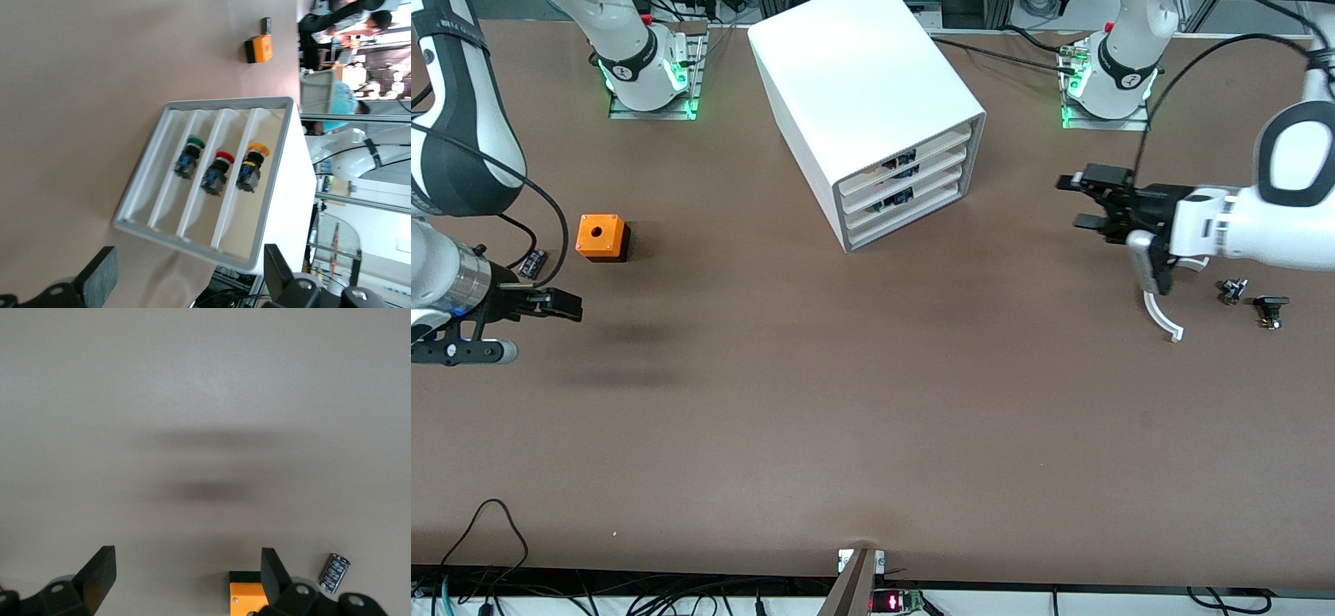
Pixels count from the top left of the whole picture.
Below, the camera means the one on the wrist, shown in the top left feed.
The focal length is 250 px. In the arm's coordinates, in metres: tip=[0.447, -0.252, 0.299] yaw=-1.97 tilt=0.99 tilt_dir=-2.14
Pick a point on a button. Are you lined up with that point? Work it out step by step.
Button: pixel (252, 164)
Spot straight below the gripper: (9, 178)
Error right in the picture ≈ 0.250 m
Error up in the picture ≈ -0.008 m, ignoring height (the point only appears above the landing spot because of the viewpoint)
Picture right, in the arm's axes = (cos(yaw), sin(yaw)) = (cos(-1.97), sin(-1.97)) = (-0.389, -0.921)
Picture up, in the arm's axes = (-sin(yaw), cos(yaw)) = (0.921, -0.389)
Move = error right · picture right + error up · picture up = 0.250 · (-0.389, -0.921) + (-0.008) · (0.921, -0.389) = (-0.105, -0.227) m
Target = tip + move = (0.447, -0.252) + (-0.105, -0.227) = (0.342, -0.479) m
Length of the move = √((-0.105)² + (-0.227)²) = 0.250 m
Lined up (within 0.02 m)? 0.250 ≥ 0.02, so no
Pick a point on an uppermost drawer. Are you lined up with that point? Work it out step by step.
Uppermost drawer: pixel (272, 193)
Spot straight below the gripper: (9, 178)
Error right in the picture ≈ 0.210 m
Error up in the picture ≈ -0.034 m
Picture right, in the arm's axes = (cos(yaw), sin(yaw)) = (cos(-1.97), sin(-1.97)) = (-0.389, -0.921)
Picture up, in the arm's axes = (-sin(yaw), cos(yaw)) = (0.921, -0.389)
Move = error right · picture right + error up · picture up = 0.210 · (-0.389, -0.921) + (-0.034) · (0.921, -0.389) = (-0.113, -0.180) m
Target = tip + move = (0.447, -0.252) + (-0.113, -0.180) = (0.334, -0.432) m
Length of the move = √((-0.113)² + (-0.180)²) = 0.213 m
Lined up (within 0.02 m)? 0.213 ≥ 0.02, so no
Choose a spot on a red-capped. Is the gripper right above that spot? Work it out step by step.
Red-capped: pixel (218, 172)
Spot straight below the gripper: (9, 178)
Error right in the picture ≈ 0.246 m
Error up in the picture ≈ -0.029 m, ignoring height (the point only appears above the landing spot because of the viewpoint)
Picture right, in the arm's axes = (cos(yaw), sin(yaw)) = (cos(-1.97), sin(-1.97)) = (-0.389, -0.921)
Picture up, in the arm's axes = (-sin(yaw), cos(yaw)) = (0.921, -0.389)
Move = error right · picture right + error up · picture up = 0.246 · (-0.389, -0.921) + (-0.029) · (0.921, -0.389) = (-0.122, -0.215) m
Target = tip + move = (0.447, -0.252) + (-0.122, -0.215) = (0.325, -0.467) m
Length of the move = √((-0.122)² + (-0.215)²) = 0.247 m
Lined up (within 0.02 m)? 0.247 ≥ 0.02, so no
